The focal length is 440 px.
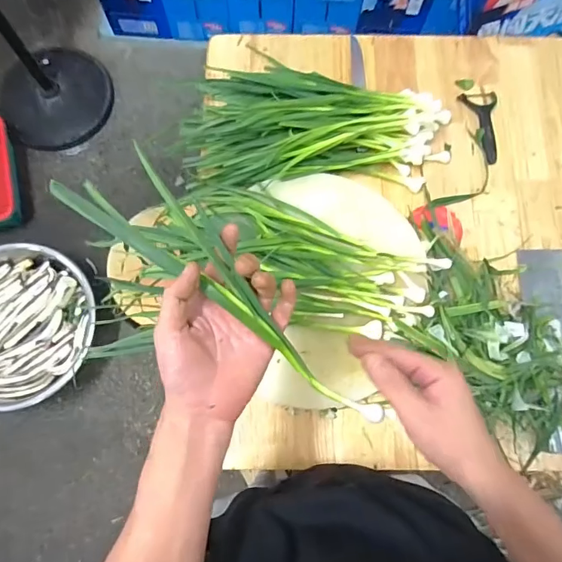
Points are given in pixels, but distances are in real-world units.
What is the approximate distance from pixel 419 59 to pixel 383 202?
322mm

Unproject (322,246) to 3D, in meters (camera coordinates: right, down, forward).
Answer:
(0.064, -0.053, 0.681)

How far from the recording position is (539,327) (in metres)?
0.689

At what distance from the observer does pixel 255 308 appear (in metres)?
0.387

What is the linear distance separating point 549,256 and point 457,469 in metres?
0.530

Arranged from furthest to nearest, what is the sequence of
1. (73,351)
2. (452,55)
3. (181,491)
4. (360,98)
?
1. (73,351)
2. (452,55)
3. (360,98)
4. (181,491)

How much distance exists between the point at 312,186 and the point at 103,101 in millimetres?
1276

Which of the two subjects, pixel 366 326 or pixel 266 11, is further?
pixel 266 11

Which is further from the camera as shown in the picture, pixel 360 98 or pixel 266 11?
pixel 266 11

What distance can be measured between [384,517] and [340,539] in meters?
0.056

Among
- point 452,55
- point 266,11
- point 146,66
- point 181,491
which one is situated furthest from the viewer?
point 146,66

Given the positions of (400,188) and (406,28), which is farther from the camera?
(406,28)

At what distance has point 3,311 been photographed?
1333mm

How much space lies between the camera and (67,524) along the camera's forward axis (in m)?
1.341

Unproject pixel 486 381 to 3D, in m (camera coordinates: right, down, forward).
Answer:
(0.297, 0.145, 0.638)

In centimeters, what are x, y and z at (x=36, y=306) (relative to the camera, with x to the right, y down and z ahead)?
(-74.5, 7.8, 134.9)

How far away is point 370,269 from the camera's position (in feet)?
2.221

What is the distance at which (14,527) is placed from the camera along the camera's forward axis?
1.306m

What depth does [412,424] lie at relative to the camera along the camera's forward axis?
1.168 ft

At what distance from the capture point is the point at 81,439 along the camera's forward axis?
134.5 centimetres

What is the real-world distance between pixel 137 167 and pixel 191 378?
138.1 centimetres

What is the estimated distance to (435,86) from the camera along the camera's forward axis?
2.668 ft

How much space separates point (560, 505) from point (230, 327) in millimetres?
1468
